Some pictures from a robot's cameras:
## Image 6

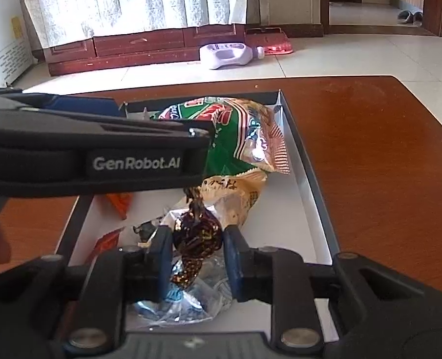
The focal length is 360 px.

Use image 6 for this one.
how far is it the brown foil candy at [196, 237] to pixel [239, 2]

177.7 centimeters

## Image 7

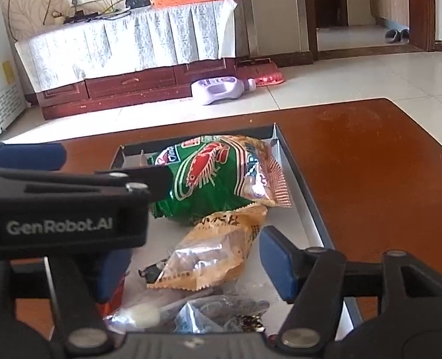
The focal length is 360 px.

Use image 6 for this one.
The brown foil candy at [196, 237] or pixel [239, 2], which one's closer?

the brown foil candy at [196, 237]

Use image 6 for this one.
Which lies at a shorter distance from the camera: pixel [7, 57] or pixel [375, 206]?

pixel [375, 206]

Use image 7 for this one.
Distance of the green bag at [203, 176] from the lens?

28.7 centimeters

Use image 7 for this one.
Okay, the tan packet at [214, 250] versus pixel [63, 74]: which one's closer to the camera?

the tan packet at [214, 250]

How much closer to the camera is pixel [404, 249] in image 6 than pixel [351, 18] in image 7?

300.7 centimeters

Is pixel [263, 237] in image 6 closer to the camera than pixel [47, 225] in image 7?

no

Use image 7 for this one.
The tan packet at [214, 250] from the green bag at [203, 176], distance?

7.3 centimeters

